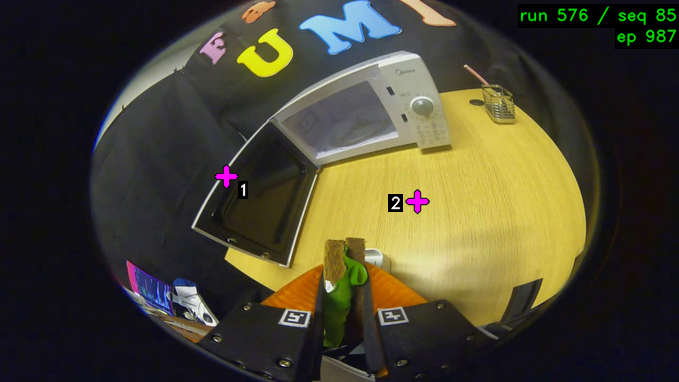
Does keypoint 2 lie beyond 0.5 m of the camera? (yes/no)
No
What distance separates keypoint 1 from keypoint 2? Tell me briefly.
~0.362 m
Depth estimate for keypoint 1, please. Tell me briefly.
Looks like 0.266 m.
